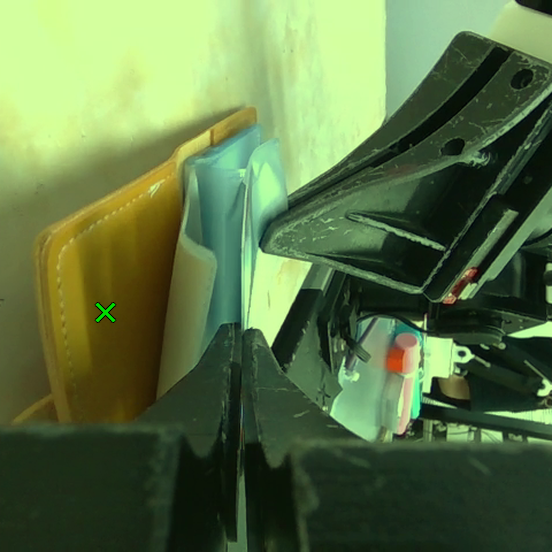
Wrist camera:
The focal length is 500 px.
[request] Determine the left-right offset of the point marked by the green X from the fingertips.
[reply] Left 3.3 centimetres.
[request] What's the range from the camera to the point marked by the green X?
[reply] 12.3 centimetres.
